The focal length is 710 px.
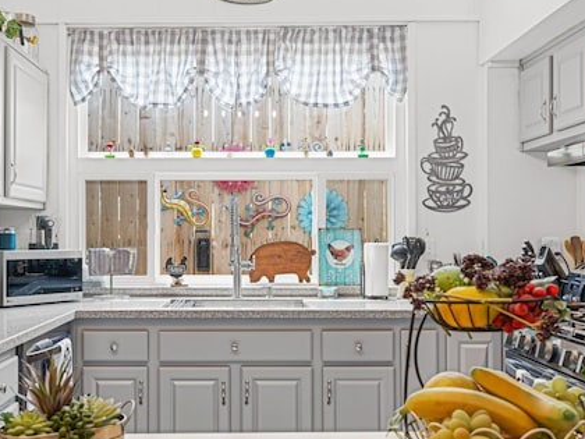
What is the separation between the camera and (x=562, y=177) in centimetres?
403

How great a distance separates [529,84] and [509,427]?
10.0 feet

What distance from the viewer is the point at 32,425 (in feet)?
3.76

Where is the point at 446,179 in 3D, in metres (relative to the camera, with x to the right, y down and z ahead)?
(0.86, -0.23, 4.09)

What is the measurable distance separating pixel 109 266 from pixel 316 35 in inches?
69.0

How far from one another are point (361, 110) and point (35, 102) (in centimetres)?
184

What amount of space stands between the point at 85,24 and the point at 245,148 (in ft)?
3.74

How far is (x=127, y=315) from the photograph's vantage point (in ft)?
10.7

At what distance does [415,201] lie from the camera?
13.4 feet

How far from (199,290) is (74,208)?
86cm

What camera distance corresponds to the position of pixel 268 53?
408cm

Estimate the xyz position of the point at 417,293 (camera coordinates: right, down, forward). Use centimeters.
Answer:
(21, 12, 121)

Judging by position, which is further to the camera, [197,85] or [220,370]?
[197,85]

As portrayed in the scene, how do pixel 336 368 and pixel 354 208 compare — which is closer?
pixel 336 368

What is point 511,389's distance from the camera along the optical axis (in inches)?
45.0

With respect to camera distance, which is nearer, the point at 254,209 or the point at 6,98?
the point at 6,98

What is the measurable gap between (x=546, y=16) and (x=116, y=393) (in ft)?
8.40

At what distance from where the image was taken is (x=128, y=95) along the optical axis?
13.1 ft

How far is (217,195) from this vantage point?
13.6ft

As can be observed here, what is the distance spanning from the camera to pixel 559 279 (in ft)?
11.7

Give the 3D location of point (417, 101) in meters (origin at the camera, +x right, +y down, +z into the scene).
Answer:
(0.70, -0.67, 4.10)
